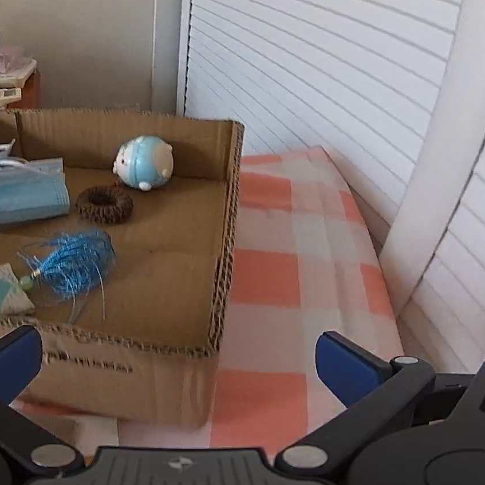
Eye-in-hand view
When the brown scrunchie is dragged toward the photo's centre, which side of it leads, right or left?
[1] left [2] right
2
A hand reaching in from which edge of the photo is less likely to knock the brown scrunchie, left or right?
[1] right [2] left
1
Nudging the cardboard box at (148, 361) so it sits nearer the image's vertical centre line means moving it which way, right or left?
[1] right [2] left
1
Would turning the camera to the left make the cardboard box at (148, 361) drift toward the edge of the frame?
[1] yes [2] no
2
